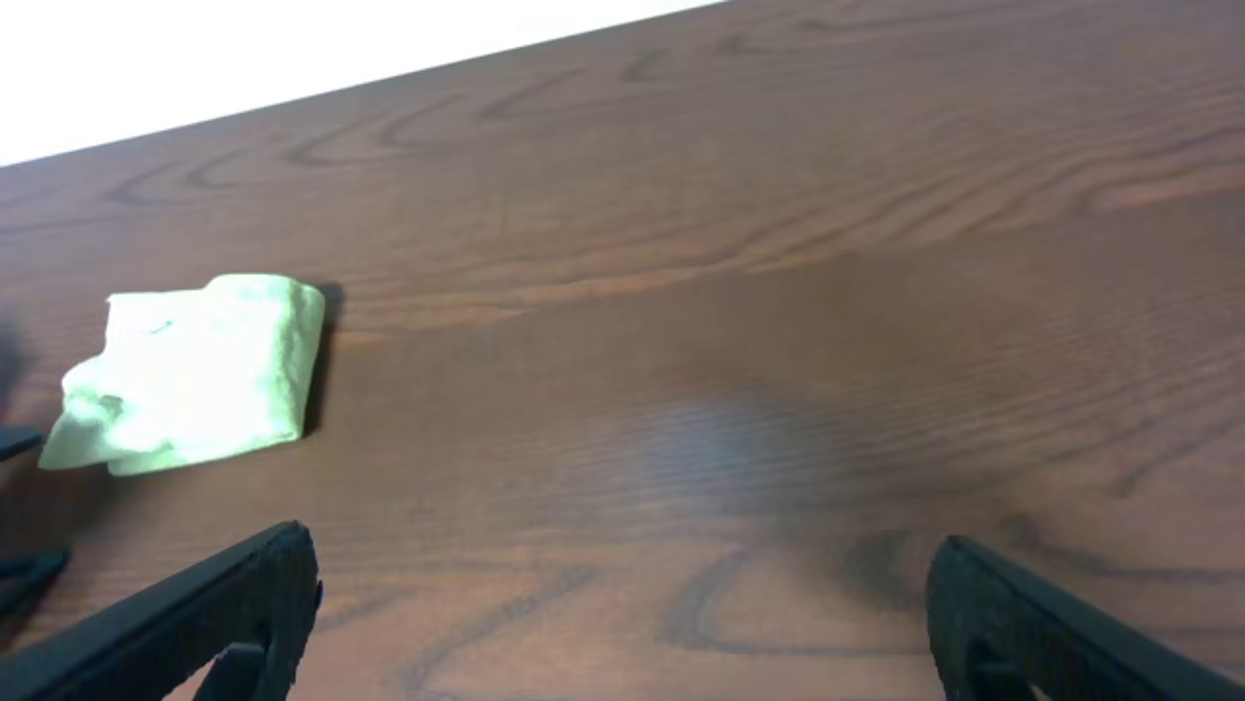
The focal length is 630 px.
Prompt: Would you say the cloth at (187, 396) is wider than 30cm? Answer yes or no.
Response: No.

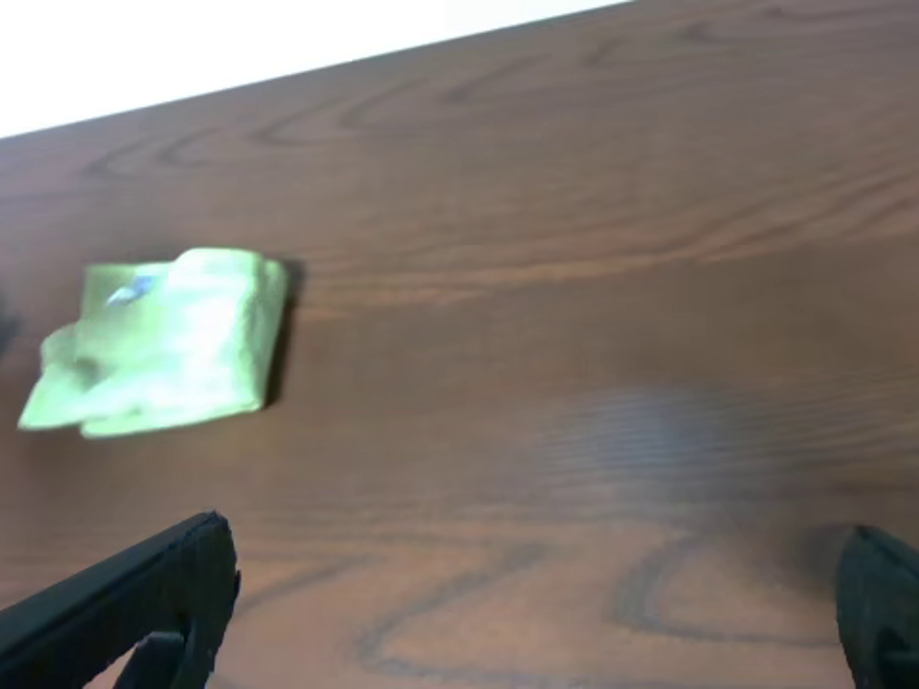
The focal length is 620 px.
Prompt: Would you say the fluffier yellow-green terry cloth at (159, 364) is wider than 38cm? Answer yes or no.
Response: No.

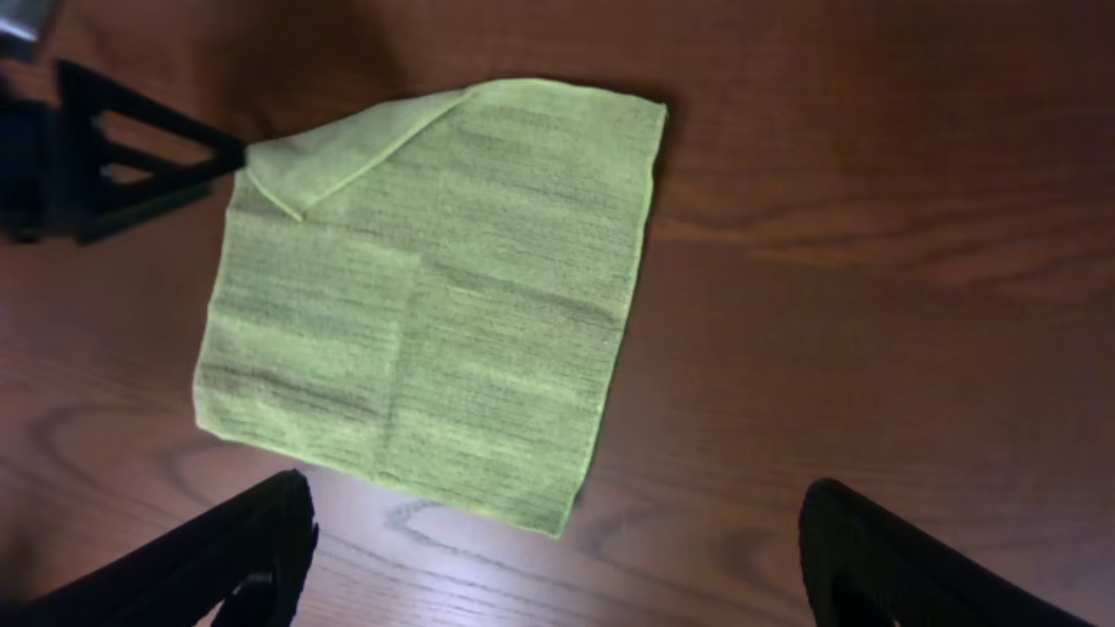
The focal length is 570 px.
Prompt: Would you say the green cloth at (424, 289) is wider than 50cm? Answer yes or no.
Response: No.

